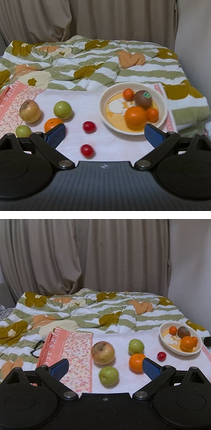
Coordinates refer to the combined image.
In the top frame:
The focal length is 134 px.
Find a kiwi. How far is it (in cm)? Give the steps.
Location: (143, 99)
Endpoints: (134, 94), (152, 103)
Size in the image = sqrt((152 - 134)^2 + (103 - 94)^2) = 20 px
Actual size ≈ 6.1 cm
Depth = focal length * actual size / size in the image = 134 * 6.1 / 20 = 40.9 cm
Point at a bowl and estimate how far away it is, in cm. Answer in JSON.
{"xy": [104, 98], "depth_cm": 40.7}
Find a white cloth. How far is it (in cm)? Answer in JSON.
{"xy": [119, 144], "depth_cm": 31.8}
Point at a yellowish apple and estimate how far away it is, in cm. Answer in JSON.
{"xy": [30, 111], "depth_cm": 34.4}
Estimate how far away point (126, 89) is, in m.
0.417
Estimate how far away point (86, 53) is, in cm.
111.9
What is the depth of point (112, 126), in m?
0.321
